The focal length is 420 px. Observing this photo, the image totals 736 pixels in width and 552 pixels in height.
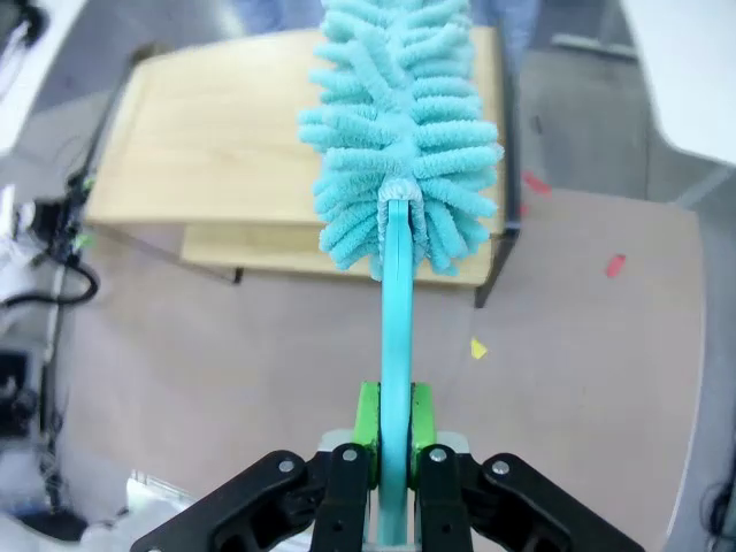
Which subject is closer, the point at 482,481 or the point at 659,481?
the point at 482,481

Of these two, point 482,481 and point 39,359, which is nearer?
point 482,481

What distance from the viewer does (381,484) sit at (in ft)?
0.372

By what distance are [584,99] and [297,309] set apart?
1603mm

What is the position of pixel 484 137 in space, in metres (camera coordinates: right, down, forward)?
(0.038, -0.048, 0.124)

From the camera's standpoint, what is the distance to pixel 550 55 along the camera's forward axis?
1571 millimetres

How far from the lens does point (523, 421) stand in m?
0.555

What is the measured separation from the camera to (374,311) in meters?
0.628

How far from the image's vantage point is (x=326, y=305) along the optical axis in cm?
64.4

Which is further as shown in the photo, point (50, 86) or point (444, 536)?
point (50, 86)

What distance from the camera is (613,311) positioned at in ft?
1.824

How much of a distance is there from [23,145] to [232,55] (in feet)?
8.910

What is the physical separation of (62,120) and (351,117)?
2.764 meters

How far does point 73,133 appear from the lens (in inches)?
74.26

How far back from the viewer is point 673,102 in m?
0.597

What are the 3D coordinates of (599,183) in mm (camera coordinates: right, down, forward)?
(927, -408, 1443)

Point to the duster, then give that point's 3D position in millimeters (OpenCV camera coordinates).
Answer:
(397,128), at (9, -50, 125)

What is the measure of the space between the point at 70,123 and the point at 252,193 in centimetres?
249.4
